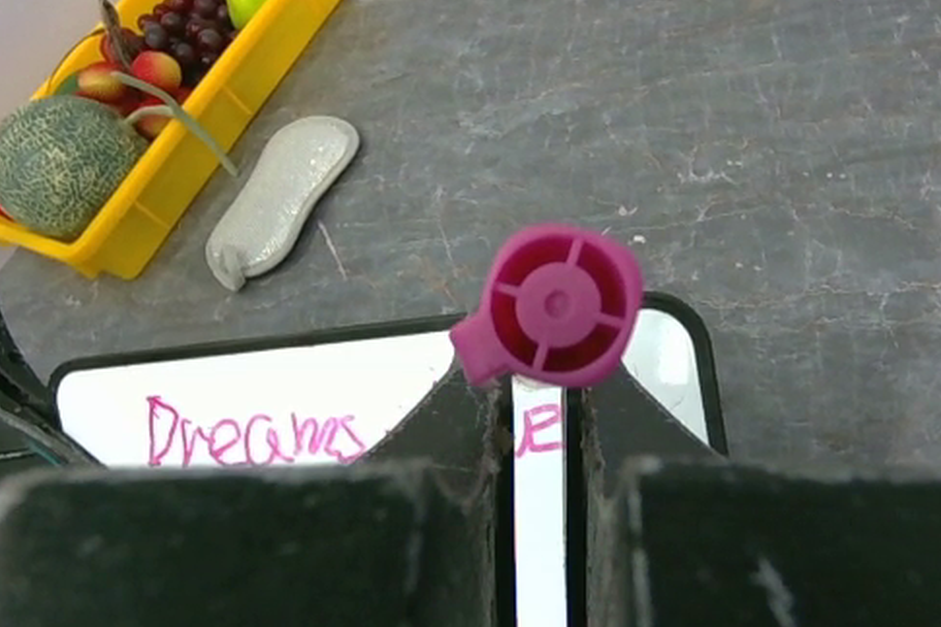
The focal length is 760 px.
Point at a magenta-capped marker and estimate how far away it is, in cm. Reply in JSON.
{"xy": [563, 290], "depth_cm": 8.0}
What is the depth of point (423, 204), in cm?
54.6
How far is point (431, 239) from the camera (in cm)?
52.3
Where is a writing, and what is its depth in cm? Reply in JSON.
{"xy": [257, 439], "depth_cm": 31.0}
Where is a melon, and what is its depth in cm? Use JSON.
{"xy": [63, 152], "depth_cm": 56.5}
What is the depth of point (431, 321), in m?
0.285
